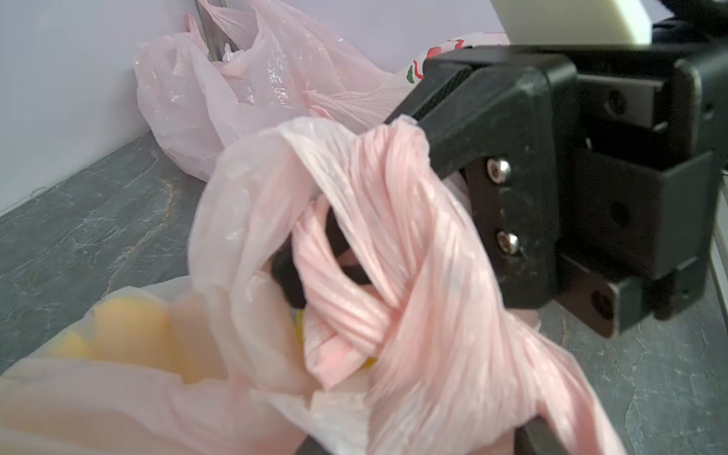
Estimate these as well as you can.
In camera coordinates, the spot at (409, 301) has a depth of 8.2 centimeters.
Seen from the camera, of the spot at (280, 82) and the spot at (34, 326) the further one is the spot at (280, 82).
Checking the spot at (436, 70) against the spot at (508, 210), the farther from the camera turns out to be the spot at (436, 70).
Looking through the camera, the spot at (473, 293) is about 7.1 centimeters away.
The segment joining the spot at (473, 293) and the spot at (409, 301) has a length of 1.6 centimeters.
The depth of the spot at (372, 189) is 8.4 centimeters.
